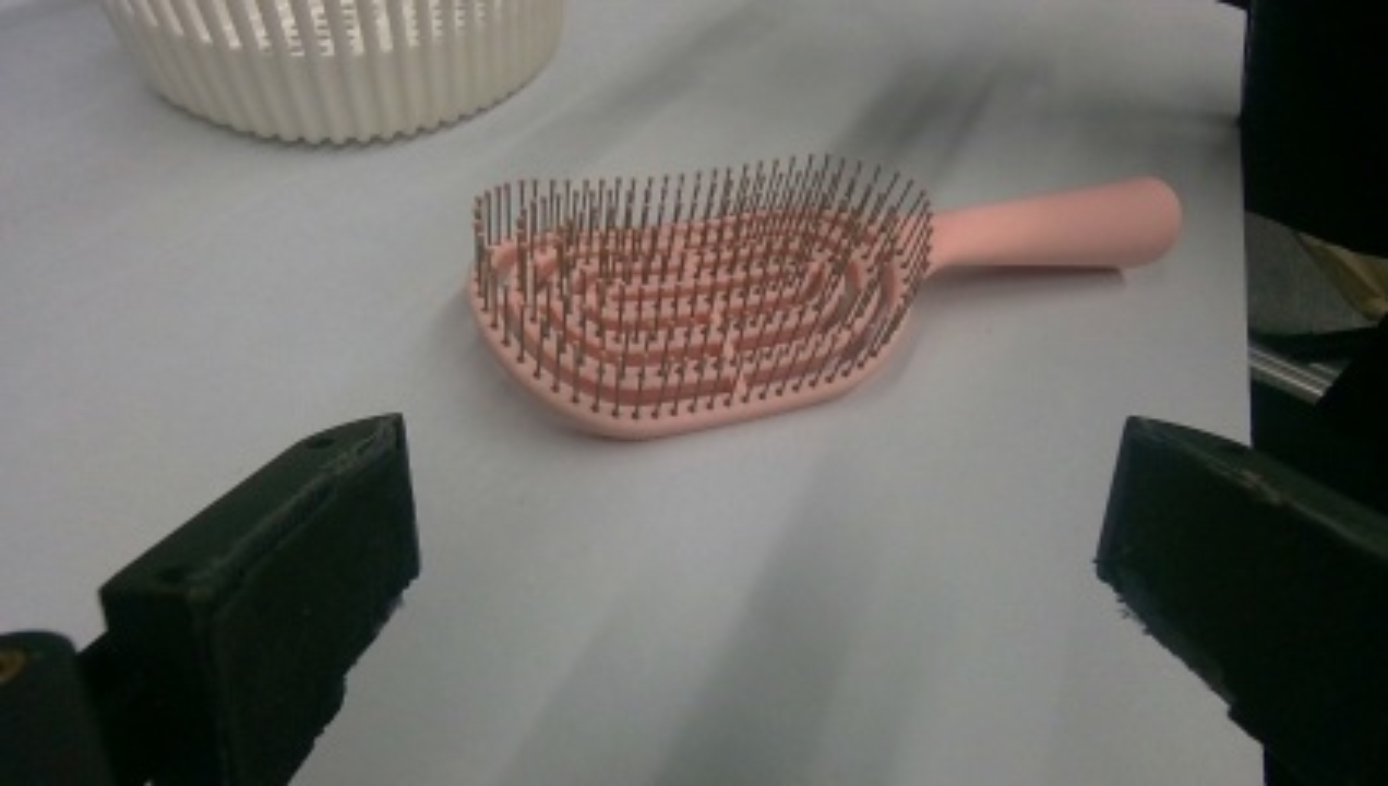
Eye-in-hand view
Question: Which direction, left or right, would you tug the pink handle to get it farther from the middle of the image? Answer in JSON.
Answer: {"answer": "right"}

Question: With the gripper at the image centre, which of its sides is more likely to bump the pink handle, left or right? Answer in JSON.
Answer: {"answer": "right"}

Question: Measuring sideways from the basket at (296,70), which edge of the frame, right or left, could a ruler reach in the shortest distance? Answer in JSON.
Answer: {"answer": "left"}

